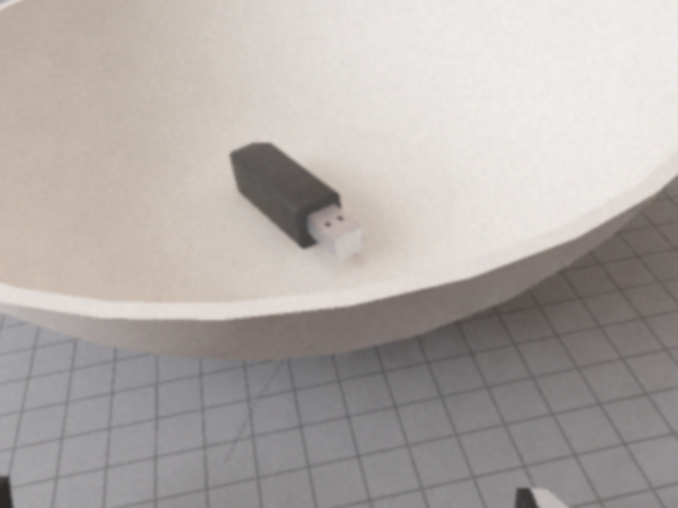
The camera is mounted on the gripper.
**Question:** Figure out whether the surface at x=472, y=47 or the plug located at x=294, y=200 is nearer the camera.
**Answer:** plug located at x=294, y=200

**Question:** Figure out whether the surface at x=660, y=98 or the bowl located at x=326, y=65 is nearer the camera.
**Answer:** surface at x=660, y=98

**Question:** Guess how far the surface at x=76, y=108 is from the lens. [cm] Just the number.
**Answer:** 20.1

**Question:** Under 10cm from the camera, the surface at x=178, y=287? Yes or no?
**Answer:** no

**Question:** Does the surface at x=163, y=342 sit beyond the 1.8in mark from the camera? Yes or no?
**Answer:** yes

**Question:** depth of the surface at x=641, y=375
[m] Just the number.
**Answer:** 0.136

